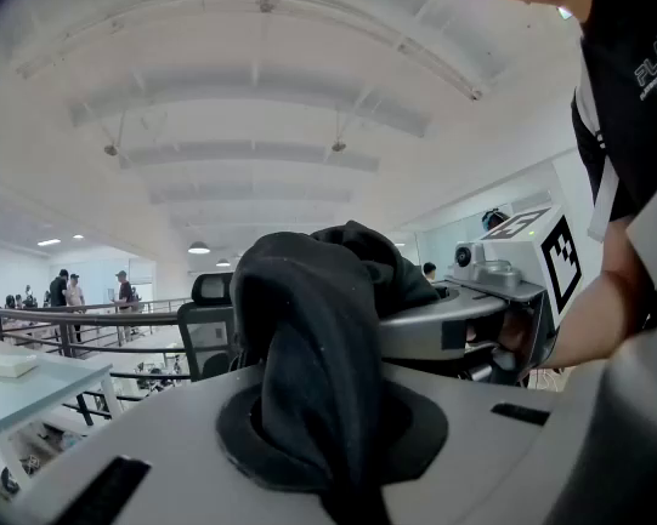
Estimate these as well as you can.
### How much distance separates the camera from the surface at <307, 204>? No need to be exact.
4.8 metres

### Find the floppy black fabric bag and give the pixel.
<311, 313>

